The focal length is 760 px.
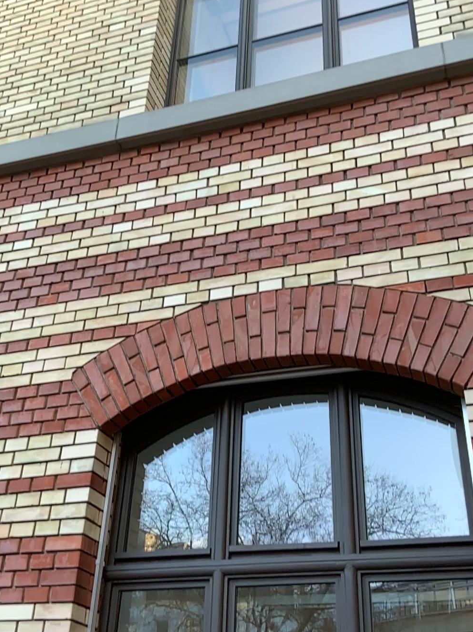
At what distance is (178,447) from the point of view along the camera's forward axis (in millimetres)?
4162

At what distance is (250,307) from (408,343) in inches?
31.1

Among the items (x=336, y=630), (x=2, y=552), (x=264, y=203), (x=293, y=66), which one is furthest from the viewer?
(x=293, y=66)

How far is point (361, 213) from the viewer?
3812 mm

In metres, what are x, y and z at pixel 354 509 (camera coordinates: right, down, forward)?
(0.52, 0.84, 3.35)

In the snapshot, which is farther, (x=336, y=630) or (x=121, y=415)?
(x=121, y=415)

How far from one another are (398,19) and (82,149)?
2080 millimetres

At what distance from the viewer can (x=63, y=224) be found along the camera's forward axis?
4492 millimetres

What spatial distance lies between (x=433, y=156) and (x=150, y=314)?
165 cm

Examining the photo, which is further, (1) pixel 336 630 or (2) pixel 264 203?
(2) pixel 264 203

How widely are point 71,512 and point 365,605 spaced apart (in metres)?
1.35

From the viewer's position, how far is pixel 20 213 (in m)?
4.65

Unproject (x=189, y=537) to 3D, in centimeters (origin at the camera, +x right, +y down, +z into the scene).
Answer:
(-25, 119, 415)

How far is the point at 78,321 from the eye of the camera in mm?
4048

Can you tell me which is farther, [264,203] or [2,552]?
[264,203]

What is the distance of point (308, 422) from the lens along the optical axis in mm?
4685

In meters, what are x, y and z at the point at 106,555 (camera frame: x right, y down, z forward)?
(-0.59, 1.10, 3.53)

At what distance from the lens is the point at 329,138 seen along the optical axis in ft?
13.6

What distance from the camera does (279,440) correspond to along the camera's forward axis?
15.4ft

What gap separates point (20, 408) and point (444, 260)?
7.23ft

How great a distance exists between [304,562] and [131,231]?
6.62 feet

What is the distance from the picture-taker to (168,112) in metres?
4.58

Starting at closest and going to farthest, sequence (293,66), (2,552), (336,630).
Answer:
(336,630), (2,552), (293,66)
